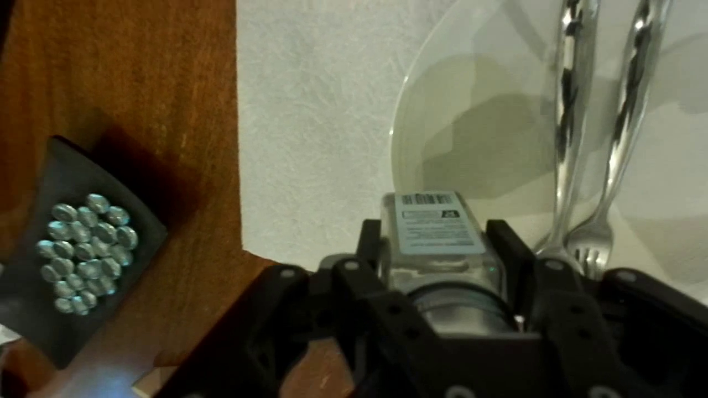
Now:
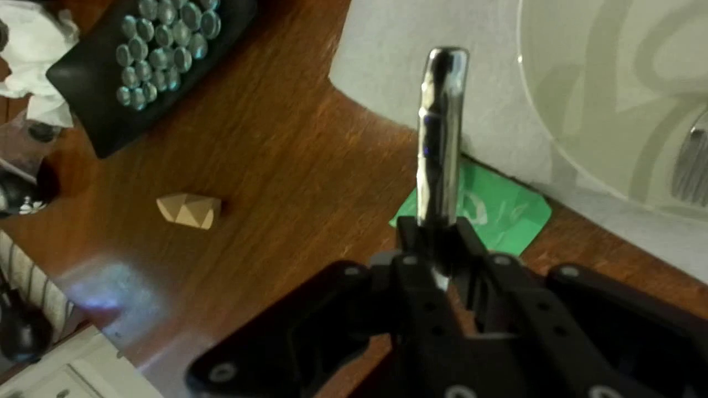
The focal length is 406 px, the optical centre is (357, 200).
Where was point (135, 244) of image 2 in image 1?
out of view
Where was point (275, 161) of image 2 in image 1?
hidden
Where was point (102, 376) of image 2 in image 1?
out of view
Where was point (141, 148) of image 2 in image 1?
[98, 339]
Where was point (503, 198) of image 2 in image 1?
hidden
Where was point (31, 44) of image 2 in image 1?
out of view
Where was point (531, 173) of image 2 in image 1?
hidden
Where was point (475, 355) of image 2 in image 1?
on the gripper
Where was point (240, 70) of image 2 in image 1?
[170, 260]
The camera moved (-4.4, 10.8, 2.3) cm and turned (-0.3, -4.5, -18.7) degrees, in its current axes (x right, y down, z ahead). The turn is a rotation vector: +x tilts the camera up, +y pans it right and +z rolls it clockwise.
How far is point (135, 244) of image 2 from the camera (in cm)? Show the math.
In image 1: out of view, so can't triangulate
Estimated depth ≈ 48.5 cm
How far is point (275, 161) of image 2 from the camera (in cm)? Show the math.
In image 1: hidden, so can't triangulate
Estimated depth ≈ 35.4 cm
